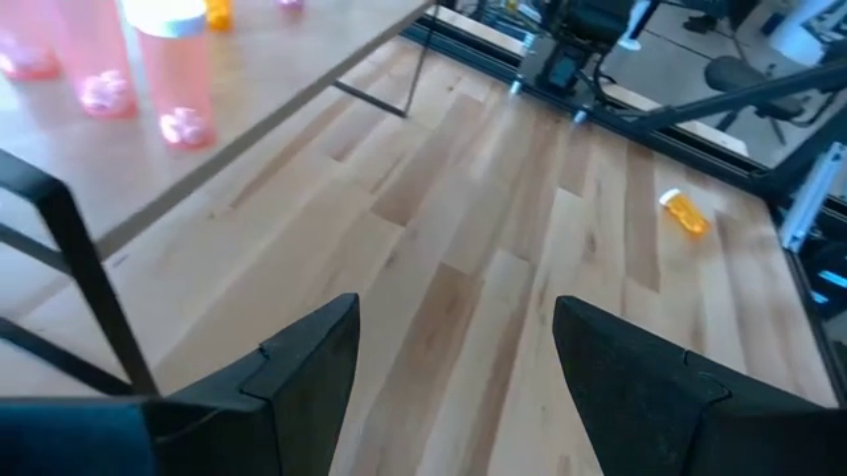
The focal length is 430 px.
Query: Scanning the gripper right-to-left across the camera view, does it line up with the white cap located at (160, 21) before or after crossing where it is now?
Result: after
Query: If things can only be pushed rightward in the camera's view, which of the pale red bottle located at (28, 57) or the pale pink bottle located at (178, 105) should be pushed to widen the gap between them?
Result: the pale pink bottle
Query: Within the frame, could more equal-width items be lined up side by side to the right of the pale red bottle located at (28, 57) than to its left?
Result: yes
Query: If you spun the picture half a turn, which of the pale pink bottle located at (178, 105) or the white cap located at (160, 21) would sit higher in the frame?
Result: the pale pink bottle
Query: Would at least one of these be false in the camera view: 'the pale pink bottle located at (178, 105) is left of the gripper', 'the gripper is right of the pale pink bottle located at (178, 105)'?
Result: no
